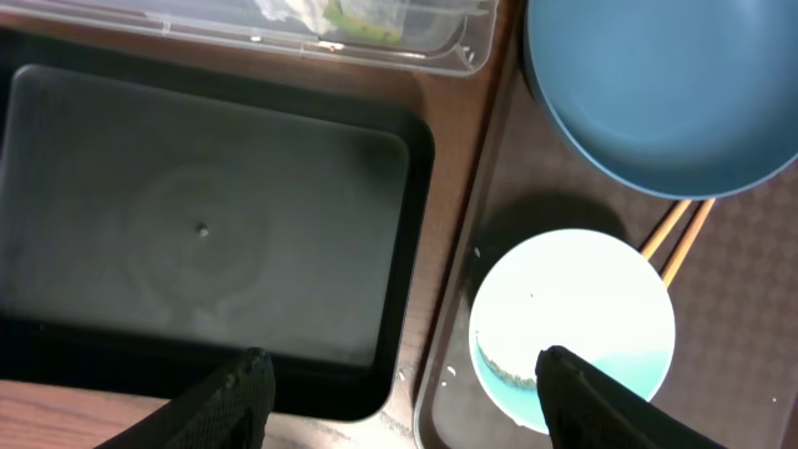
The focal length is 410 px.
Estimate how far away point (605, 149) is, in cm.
27.7
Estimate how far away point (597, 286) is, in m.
0.272
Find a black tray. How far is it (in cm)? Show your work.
Pixel: (215, 193)
Edges: (160, 396), (220, 74)
Apparent span = √((220 − 160)² + (396 − 74)²) = 328 px
Physical span ≈ 19.5 cm
Distance = focal length × physical span ÷ apparent span = 410 × 19.5 ÷ 328 = 24.4 cm
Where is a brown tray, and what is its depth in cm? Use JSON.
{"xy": [541, 192], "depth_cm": 28.2}
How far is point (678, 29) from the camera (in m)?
0.281
